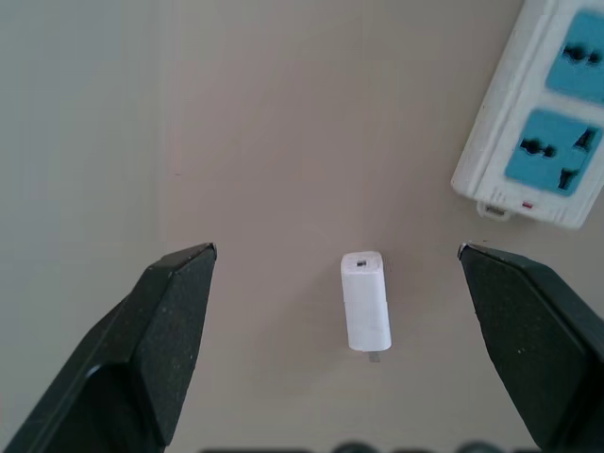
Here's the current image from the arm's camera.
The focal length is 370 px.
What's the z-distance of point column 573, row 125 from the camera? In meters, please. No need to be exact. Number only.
0.16
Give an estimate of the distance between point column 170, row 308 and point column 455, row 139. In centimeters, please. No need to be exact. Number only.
19
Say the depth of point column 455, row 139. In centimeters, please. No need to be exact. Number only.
21
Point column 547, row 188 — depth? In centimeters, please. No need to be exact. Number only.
18
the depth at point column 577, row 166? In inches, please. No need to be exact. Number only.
7
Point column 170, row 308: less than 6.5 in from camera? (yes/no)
Yes.
